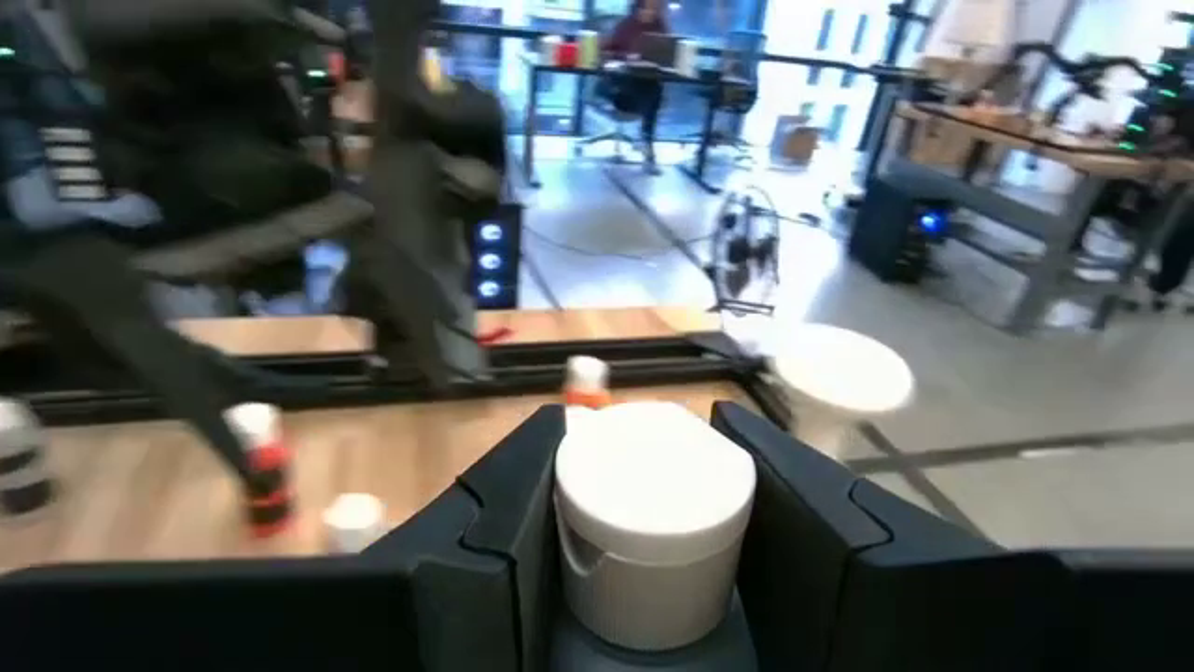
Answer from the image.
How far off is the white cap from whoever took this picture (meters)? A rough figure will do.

It's about 0.08 metres away.

